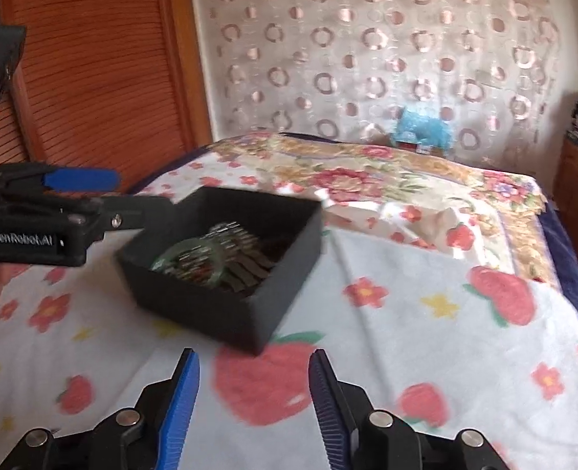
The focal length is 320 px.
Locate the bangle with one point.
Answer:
[190, 252]

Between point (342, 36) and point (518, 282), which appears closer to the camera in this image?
point (518, 282)

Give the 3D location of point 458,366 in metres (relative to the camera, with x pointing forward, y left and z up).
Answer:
(0.184, -0.121, -0.086)

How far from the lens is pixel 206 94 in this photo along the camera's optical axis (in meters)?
2.159

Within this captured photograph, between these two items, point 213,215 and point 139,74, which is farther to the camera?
point 139,74

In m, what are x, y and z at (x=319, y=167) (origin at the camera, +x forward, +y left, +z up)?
(1.214, -0.121, 0.266)

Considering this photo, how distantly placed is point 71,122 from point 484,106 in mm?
2051

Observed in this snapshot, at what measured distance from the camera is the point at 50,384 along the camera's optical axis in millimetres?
171

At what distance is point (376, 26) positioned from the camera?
1556 mm

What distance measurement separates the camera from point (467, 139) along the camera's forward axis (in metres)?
1.687

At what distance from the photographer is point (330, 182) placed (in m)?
1.094

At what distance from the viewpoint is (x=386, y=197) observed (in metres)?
0.987

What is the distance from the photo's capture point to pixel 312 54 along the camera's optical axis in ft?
5.859

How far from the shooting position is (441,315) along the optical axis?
0.225m

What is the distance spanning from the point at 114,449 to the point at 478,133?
2.114m

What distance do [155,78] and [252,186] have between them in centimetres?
61.9

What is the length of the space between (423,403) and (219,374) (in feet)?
0.446

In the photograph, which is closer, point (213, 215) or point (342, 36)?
point (213, 215)
